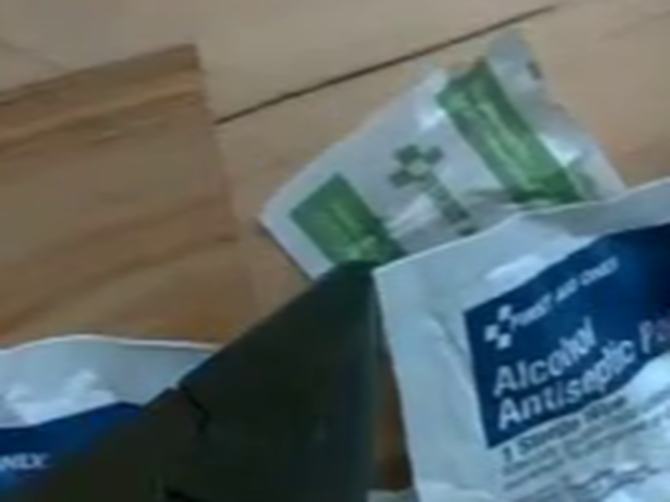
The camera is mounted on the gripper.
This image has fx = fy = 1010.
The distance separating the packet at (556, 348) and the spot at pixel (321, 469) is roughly 5.1 cm.
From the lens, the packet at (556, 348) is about 12.3 cm away.
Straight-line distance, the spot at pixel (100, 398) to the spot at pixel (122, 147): 2.7 cm.
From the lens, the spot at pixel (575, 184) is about 11.6 cm away.
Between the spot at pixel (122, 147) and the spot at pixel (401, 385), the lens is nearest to the spot at pixel (122, 147).
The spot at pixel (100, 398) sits 10.7 cm from the camera.
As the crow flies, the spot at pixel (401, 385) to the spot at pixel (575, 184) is 3.1 cm.
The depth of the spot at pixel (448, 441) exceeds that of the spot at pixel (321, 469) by 4.4 cm.
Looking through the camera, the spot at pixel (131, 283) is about 10.4 cm away.
